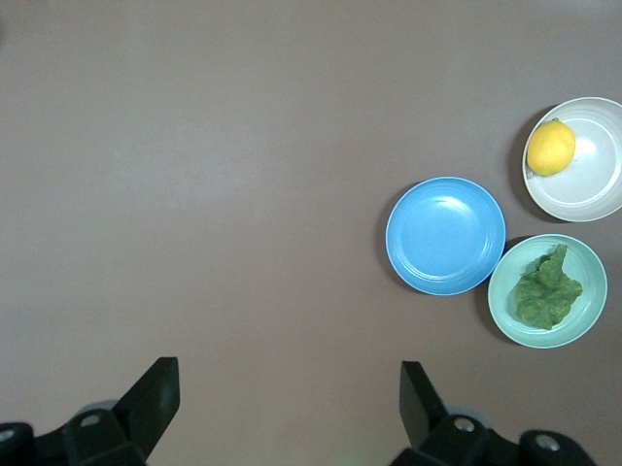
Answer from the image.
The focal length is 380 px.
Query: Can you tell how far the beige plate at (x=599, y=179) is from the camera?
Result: About 61.5 cm.
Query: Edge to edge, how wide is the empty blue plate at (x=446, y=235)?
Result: About 19.8 cm.
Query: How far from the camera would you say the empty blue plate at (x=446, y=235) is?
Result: About 63.6 cm.
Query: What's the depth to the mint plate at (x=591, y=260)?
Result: About 61.9 cm.
